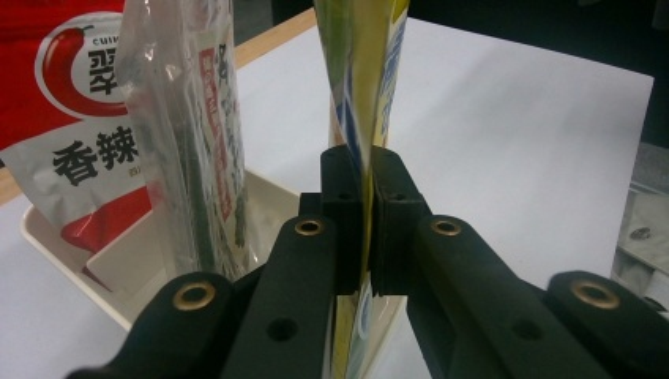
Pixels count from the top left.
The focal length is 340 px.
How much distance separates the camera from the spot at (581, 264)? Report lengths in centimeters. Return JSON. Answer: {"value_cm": 28.5}
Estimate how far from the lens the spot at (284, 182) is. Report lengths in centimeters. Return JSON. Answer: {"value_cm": 35.5}
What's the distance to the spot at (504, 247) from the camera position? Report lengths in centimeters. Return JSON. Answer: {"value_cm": 29.8}
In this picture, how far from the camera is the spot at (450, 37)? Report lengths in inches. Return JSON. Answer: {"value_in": 22.8}
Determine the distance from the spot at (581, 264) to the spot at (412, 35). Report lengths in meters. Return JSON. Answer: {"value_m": 0.452}
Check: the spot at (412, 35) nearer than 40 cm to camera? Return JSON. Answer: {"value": false}
